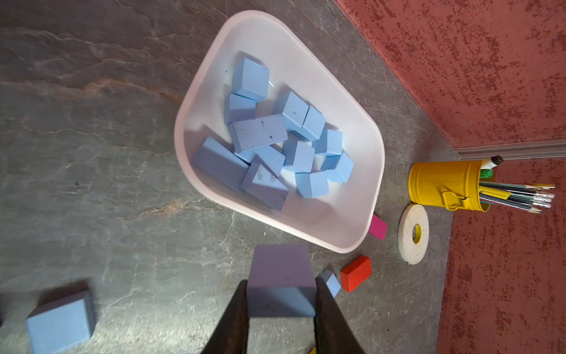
1. Interpolating halfway from the small blue block at (250, 83) toward the pale blue cube at (339, 165), is the new point to the left or right of where you started?
right
2. If someone subtracted the length of the small blue block at (250, 83) from the length of the white tray at (329, 220) and got a negative number, did they make an error?
yes
3. If the pale blue cube at (339, 165) were nudged slightly leftward in the image, would it get farther sideways from the small blue block at (250, 83)?
no
4. Is it a mistake to think the white tray at (329, 220) is smaller in real life than the small blue block at (250, 83)?
yes
5. If y counts upward from the bottom of the image, does min(y of the pale blue cube at (339, 165), y of the small blue block at (250, 83)) equal the y of the pale blue cube at (339, 165)?
yes
